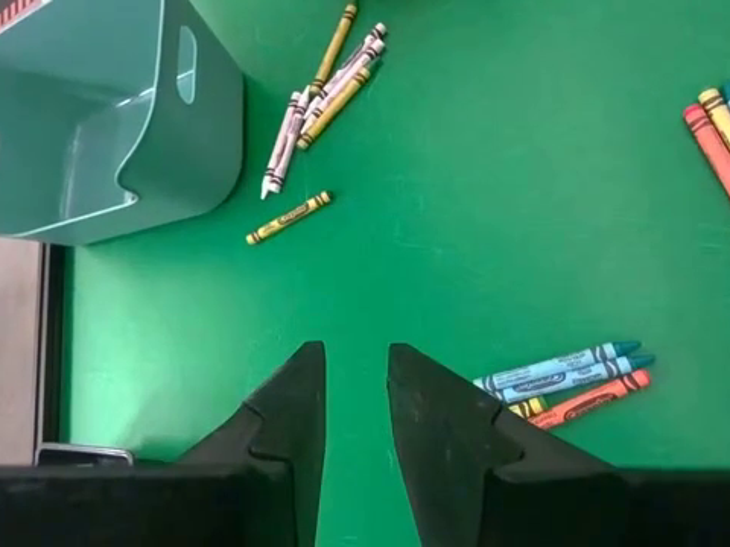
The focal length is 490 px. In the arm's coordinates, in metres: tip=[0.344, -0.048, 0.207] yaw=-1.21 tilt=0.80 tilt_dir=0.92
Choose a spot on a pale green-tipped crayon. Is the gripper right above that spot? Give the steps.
Pale green-tipped crayon: pixel (610, 350)
Spot straight below the gripper: (504, 405)
Error right in the picture ≈ 0.059 m
Error up in the picture ≈ 0.027 m
Picture right, in the arm's axes = (cos(yaw), sin(yaw)) = (cos(-1.21), sin(-1.21)) = (0.353, -0.936)
Picture up, in the arm's axes = (-sin(yaw), cos(yaw)) = (0.936, 0.353)
Move = error right × picture right + error up × picture up = 0.059 × (0.353, -0.936) + 0.027 × (0.936, 0.353) = (0.046, -0.046) m
Target = tip + move = (0.344, -0.048) + (0.046, -0.046) = (0.390, -0.094) m
Distance to move = √(0.046² + (-0.046)²) = 0.065 m
Lined up (within 0.02 m)? 0.065 ≥ 0.02, so no
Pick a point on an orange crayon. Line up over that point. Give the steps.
Orange crayon: pixel (568, 411)
Spot straight below the gripper: (504, 405)
Error right in the picture ≈ 0.034 m
Error up in the picture ≈ -0.004 m
Picture right, in the arm's axes = (cos(yaw), sin(yaw)) = (cos(-1.21), sin(-1.21)) = (0.353, -0.936)
Picture up, in the arm's axes = (-sin(yaw), cos(yaw)) = (0.936, 0.353)
Move = error right × picture right + error up × picture up = 0.034 × (0.353, -0.936) + (-0.004) × (0.936, 0.353) = (0.008, -0.033) m
Target = tip + move = (0.344, -0.048) + (0.008, -0.033) = (0.352, -0.081) m
Distance to move = √(0.008² + (-0.033)²) = 0.034 m
Lined up already (within 0.02 m)? 0.034 ≥ 0.02, so no
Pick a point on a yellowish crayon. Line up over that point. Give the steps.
Yellowish crayon: pixel (317, 202)
Spot straight below the gripper: (504, 405)
Error right in the picture ≈ -0.116 m
Error up in the picture ≈ 0.151 m
Picture right, in the arm's axes = (cos(yaw), sin(yaw)) = (cos(-1.21), sin(-1.21)) = (0.353, -0.936)
Picture up, in the arm's axes = (-sin(yaw), cos(yaw)) = (0.936, 0.353)
Move = error right × picture right + error up × picture up = -0.116 × (0.353, -0.936) + 0.151 × (0.936, 0.353) = (0.100, 0.162) m
Target = tip + move = (0.344, -0.048) + (0.100, 0.162) = (0.444, 0.114) m
Distance to move = √(0.100² + 0.162²) = 0.190 m
Lined up already (within 0.02 m)? 0.190 ≥ 0.02, so no
